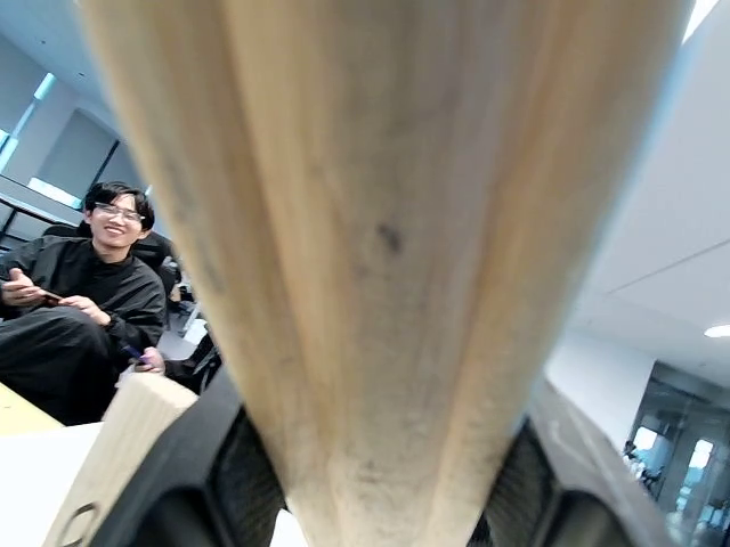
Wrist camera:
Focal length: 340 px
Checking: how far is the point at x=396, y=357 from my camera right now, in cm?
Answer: 4.9
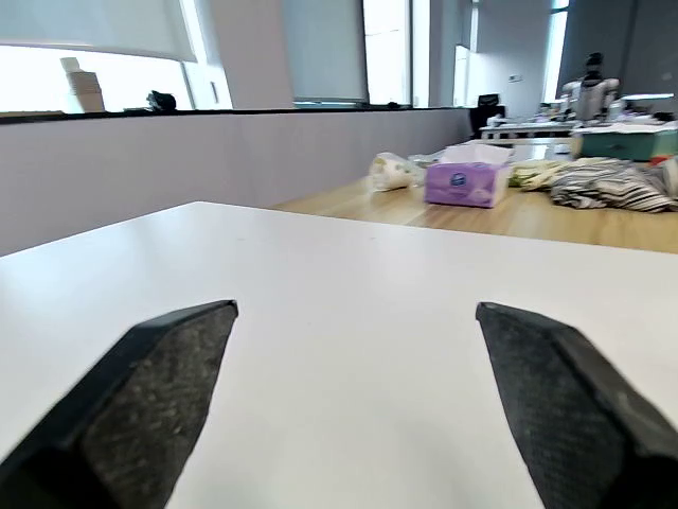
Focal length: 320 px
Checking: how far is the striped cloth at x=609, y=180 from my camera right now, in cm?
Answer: 50.2
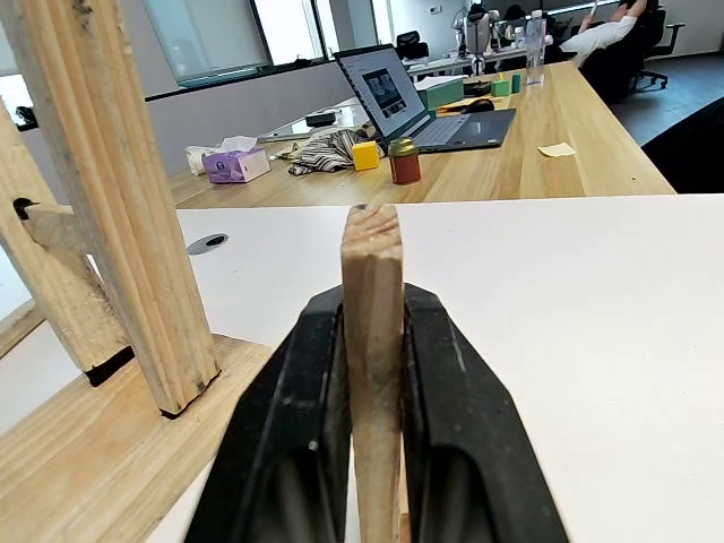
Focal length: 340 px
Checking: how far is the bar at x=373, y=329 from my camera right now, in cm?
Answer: 7.4
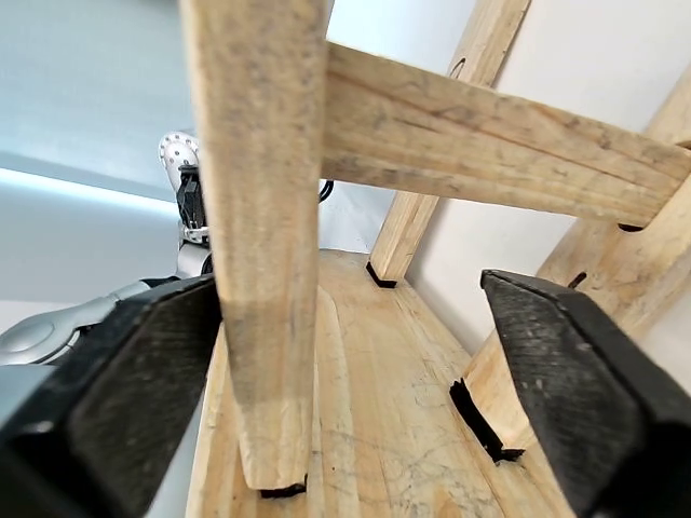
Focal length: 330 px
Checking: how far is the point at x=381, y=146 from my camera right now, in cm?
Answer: 7.3
